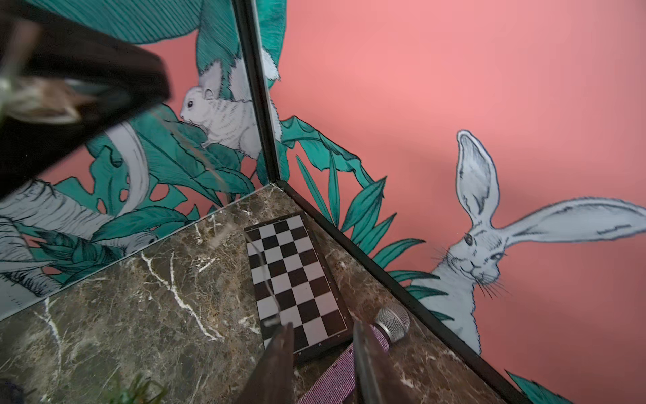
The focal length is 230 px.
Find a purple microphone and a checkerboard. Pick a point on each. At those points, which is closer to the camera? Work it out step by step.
Purple microphone: pixel (333, 388), depth ~ 30.7 cm
Checkerboard: pixel (297, 275), depth ~ 42.6 cm
Compare the depths: 30.7 < 42.6
Closer: purple microphone
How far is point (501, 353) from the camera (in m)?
0.344
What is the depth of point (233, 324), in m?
0.395
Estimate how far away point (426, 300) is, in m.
0.426
